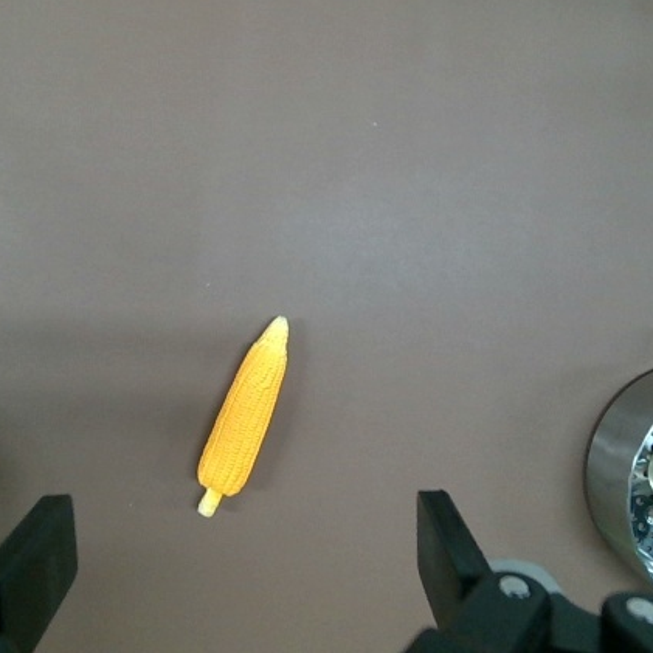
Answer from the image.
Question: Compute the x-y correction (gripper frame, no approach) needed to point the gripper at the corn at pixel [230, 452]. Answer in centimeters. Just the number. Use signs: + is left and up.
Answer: (4.1, -15.0)

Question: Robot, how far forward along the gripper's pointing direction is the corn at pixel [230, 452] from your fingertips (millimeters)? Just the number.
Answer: 399

